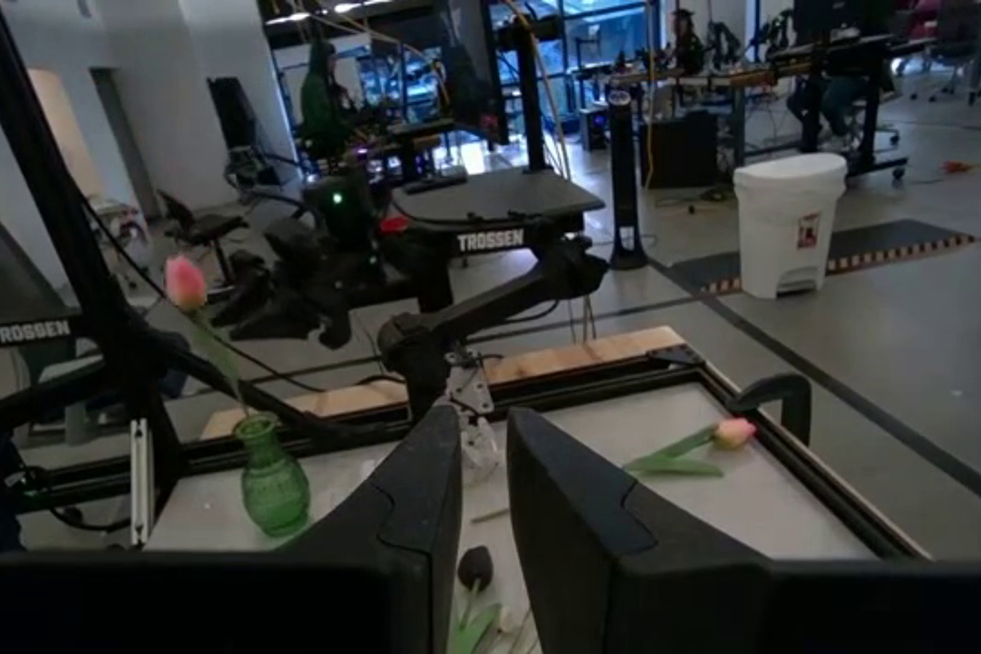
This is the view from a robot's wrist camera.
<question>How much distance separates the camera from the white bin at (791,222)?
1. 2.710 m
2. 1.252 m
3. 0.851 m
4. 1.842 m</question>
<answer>1</answer>
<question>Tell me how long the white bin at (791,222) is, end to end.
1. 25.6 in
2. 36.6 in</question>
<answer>1</answer>
